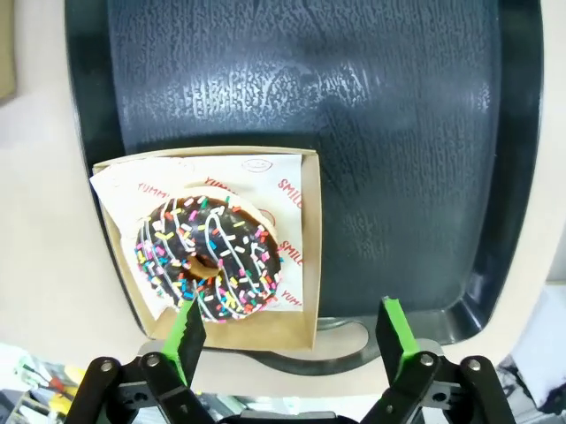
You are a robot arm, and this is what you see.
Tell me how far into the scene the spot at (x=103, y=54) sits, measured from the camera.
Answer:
~0.161 m
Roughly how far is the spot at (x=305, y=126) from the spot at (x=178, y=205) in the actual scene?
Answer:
~0.086 m
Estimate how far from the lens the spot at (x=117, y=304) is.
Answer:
~0.267 m
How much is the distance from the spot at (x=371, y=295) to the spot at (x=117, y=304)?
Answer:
~0.228 m
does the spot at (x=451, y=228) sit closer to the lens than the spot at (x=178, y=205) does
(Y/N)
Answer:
N
